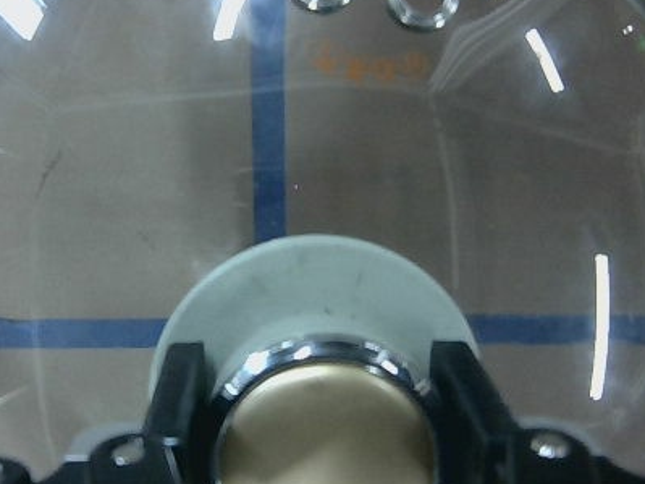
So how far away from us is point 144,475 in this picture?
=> 4.2 in
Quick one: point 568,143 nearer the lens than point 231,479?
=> no
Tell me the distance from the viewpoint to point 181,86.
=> 8.7 in
